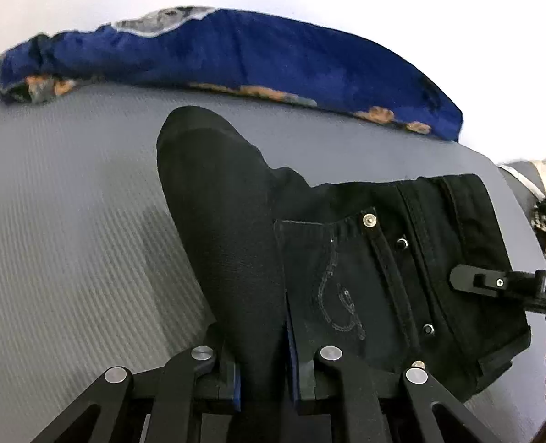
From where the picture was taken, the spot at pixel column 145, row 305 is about 18.2 cm away.
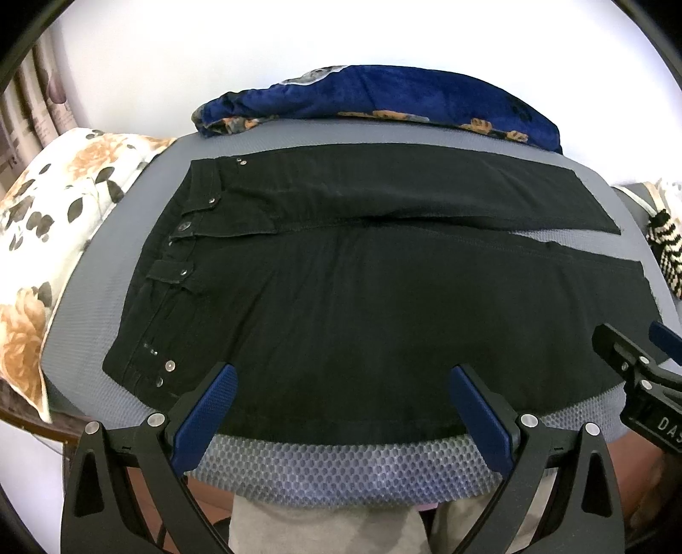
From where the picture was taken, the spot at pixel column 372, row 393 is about 17.7 cm away.
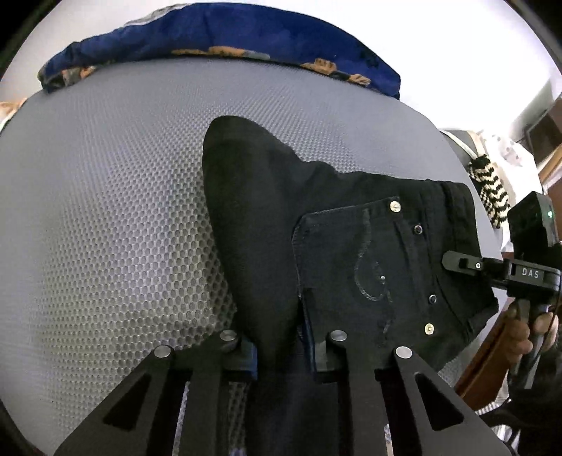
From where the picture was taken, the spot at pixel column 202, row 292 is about 13.4 cm away.
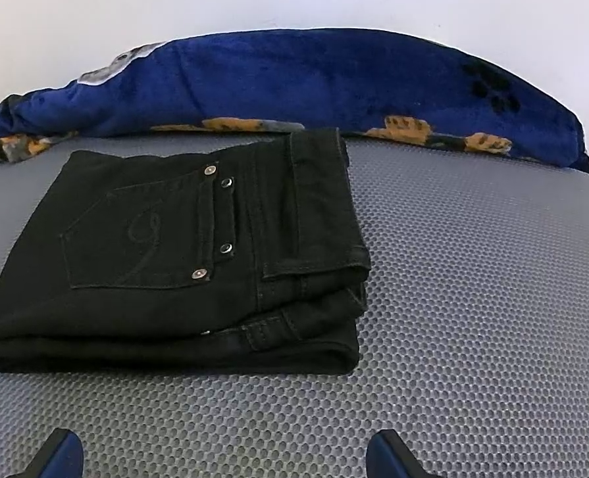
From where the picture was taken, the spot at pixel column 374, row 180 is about 37.9 cm away.
